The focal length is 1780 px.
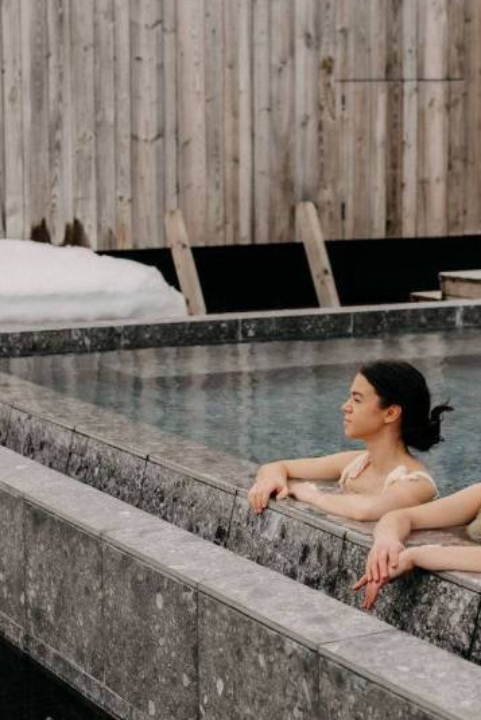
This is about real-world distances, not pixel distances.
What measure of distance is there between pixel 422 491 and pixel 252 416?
209 centimetres

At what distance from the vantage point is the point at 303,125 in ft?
37.7

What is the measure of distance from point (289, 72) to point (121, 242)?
1.56m

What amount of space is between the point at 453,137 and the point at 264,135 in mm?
1350

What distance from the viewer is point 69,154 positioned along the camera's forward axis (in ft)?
36.1

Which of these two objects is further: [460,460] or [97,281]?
[97,281]

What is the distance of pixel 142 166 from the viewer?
11165 millimetres

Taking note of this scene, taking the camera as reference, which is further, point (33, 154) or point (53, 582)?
point (33, 154)

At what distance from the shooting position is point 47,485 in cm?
534

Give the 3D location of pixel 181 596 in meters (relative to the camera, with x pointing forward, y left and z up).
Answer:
(4.30, 0.14, -0.57)

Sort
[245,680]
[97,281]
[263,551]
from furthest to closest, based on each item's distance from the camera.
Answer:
1. [97,281]
2. [263,551]
3. [245,680]

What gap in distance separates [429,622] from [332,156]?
758 cm

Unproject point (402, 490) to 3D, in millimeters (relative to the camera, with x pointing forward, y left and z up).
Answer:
(4721, -429, -347)

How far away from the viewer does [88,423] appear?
6.37 meters

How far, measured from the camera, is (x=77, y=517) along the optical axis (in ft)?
16.2

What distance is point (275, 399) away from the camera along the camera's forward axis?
23.5 ft

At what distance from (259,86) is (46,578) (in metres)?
6.68

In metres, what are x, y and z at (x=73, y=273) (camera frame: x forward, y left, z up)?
(10.42, 0.98, 0.51)

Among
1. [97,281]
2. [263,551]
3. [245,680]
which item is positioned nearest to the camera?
[245,680]

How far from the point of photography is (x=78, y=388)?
7.44 metres

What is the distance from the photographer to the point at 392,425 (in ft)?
16.1

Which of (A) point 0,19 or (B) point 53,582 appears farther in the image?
(A) point 0,19

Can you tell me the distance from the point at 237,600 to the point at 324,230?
7.66 m
